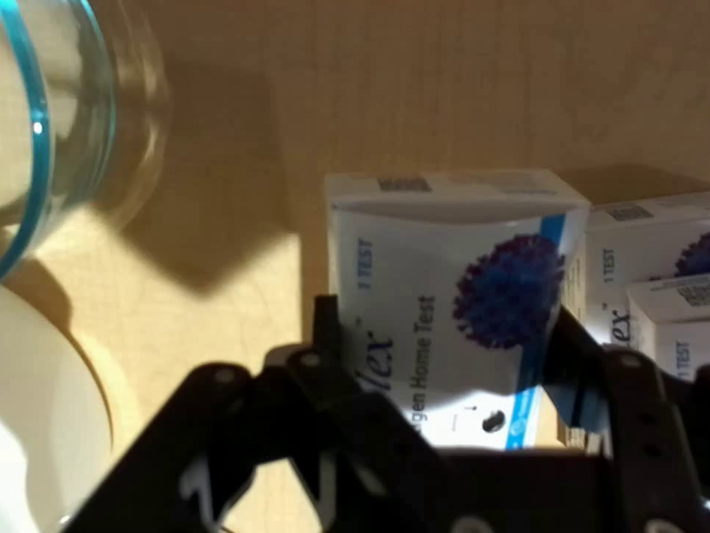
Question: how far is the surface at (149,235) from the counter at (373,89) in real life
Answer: About 11.7 centimetres apart.

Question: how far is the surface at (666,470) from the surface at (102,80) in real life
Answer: About 22.3 centimetres apart.

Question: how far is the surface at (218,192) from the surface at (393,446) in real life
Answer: About 16.7 centimetres apart.

